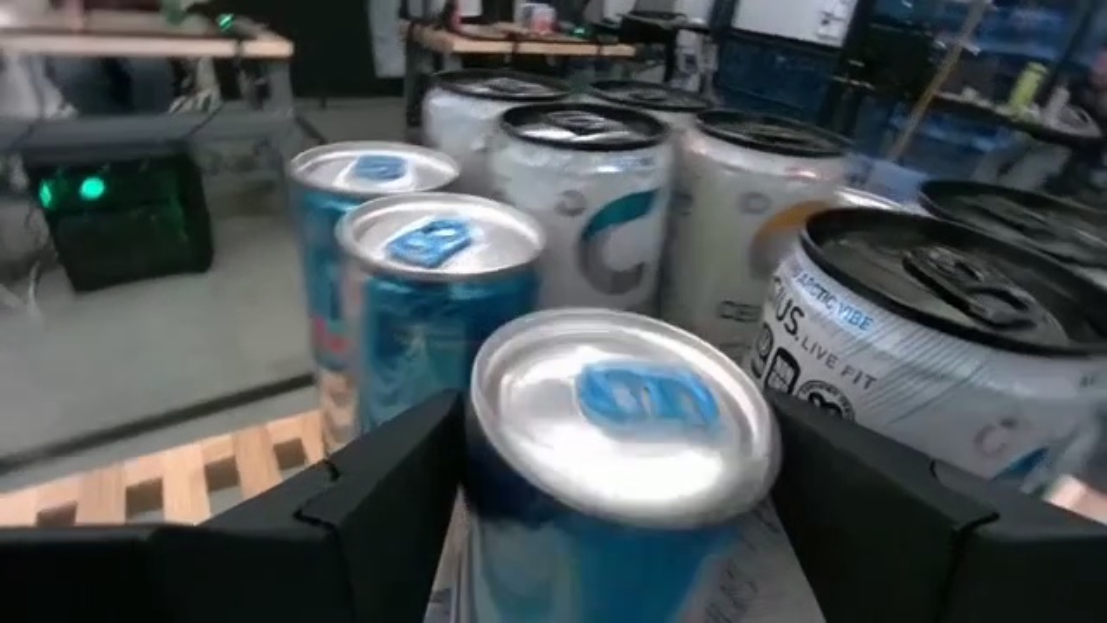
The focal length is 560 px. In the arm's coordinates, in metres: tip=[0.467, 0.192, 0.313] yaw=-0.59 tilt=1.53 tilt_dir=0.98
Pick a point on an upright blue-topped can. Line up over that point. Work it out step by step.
Upright blue-topped can: at (618, 454)
Going straight down, the gripper lands at: (610, 414)
Error right in the picture ≈ -0.001 m
Error up in the picture ≈ -0.021 m
Picture right, in the arm's axes = (cos(yaw), sin(yaw)) = (cos(-0.59), sin(-0.59)) = (0.831, -0.556)
Picture up, in the arm's axes = (-sin(yaw), cos(yaw)) = (0.556, 0.831)
Move = error right · picture right + error up · picture up = -0.001 · (0.831, -0.556) + (-0.021) · (0.556, 0.831) = (-0.013, -0.017) m
Goal = tip + move = (0.467, 0.192) + (-0.013, -0.017) = (0.454, 0.175) m
Distance to move = √((-0.013)² + (-0.017)²) = 0.021 m
Lined up before the move (within 0.02 m)? 0.021 ≥ 0.02, so no
